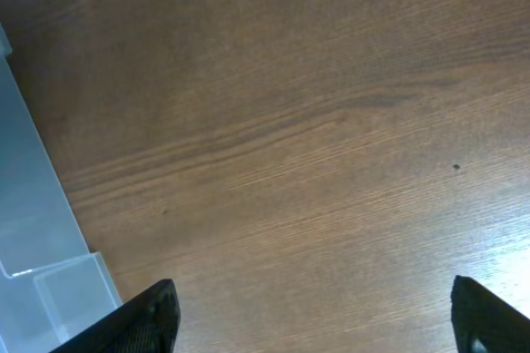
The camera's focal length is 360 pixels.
Does the TCP fall short of the container at (33, 285) after 8 centimeters along its heading? -> Yes
State whether the container at (33, 285) appears left or right of the gripper. -> left
